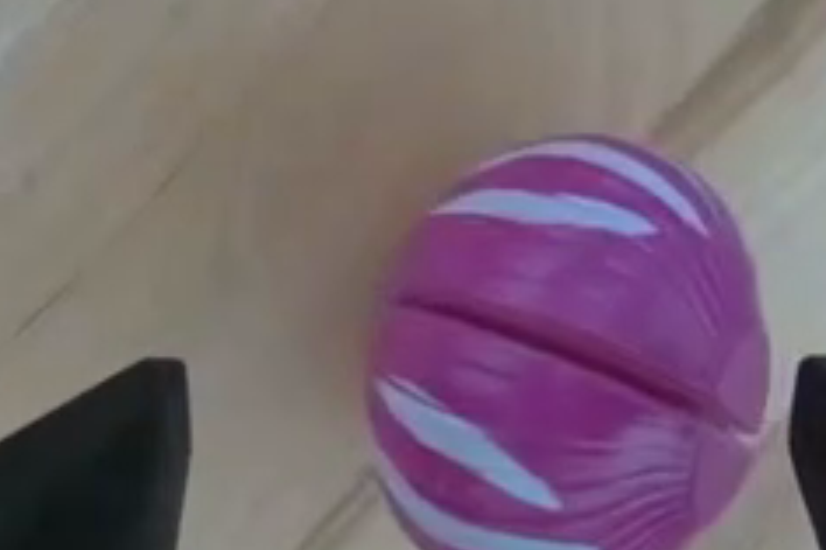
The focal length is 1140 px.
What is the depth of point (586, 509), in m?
0.113
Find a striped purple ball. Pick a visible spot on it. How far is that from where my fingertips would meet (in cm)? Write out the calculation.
Where the fingertips would meet: at (502, 419), depth ≈ 11.0 cm
Striped purple ball: at (572, 369), depth ≈ 11.2 cm
Ahead = object depth − fingertip depth = 11.2 − 11.0 = 0.2 cm
Right of the fingertips ≈ 0.7 cm
Down from the fingertips ≈ -0.4 cm
Straight-line distance = √(ahead² + right² + down²) = √(0.2² + 0.7² + (-0.4)²) = 0.8 cm
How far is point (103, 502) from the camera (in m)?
0.083
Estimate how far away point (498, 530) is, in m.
0.115
